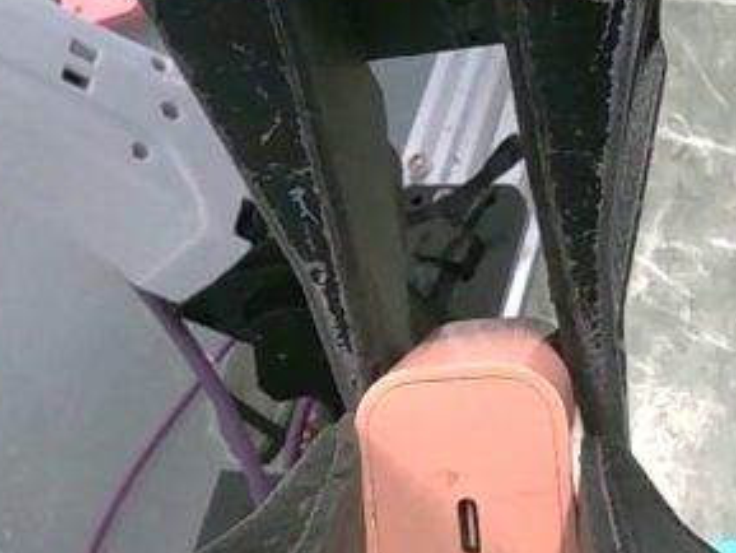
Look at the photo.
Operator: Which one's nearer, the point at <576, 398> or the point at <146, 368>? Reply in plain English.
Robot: Between the point at <146, 368> and the point at <576, 398>, the nearer to the camera turns out to be the point at <576, 398>.
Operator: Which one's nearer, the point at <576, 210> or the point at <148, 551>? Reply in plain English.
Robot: Between the point at <148, 551> and the point at <576, 210>, the nearer to the camera turns out to be the point at <576, 210>.
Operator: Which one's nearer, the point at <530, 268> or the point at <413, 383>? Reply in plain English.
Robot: Between the point at <413, 383> and the point at <530, 268>, the nearer to the camera turns out to be the point at <413, 383>.
